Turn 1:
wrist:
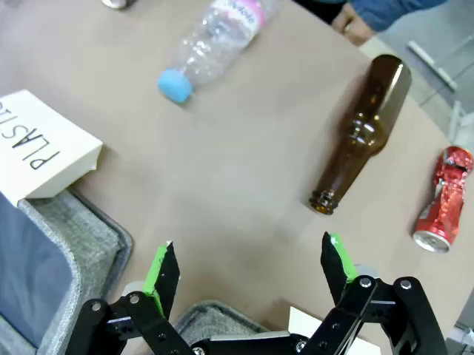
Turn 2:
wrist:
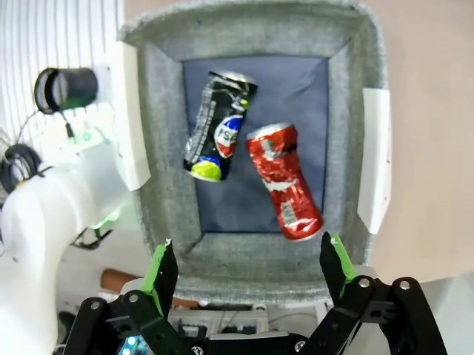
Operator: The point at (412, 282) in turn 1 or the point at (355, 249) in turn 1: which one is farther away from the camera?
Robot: The point at (355, 249) in turn 1.
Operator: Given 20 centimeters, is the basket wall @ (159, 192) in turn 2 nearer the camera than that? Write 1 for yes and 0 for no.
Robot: 0
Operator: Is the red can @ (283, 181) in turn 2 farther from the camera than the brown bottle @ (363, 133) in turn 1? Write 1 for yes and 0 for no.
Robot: 1
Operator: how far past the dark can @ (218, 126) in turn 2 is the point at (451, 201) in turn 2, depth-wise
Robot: 4.7 centimeters.
